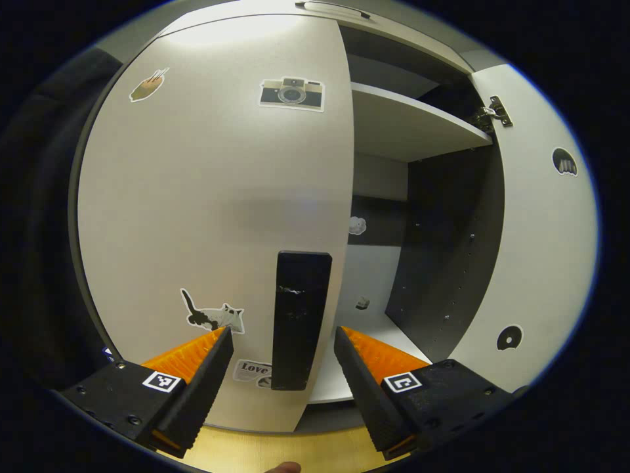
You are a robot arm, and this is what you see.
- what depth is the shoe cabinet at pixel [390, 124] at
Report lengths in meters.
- About 0.248 meters from the camera.
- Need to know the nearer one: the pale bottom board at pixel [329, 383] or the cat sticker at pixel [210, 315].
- The cat sticker is closer.
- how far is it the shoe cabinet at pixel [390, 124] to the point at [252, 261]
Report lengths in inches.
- About 10.9 inches, straight-line.
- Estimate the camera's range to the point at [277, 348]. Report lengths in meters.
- It's about 0.121 meters away.
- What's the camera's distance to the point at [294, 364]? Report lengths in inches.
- Depth: 5.0 inches.
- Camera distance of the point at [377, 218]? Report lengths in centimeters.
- About 46.3 centimeters.
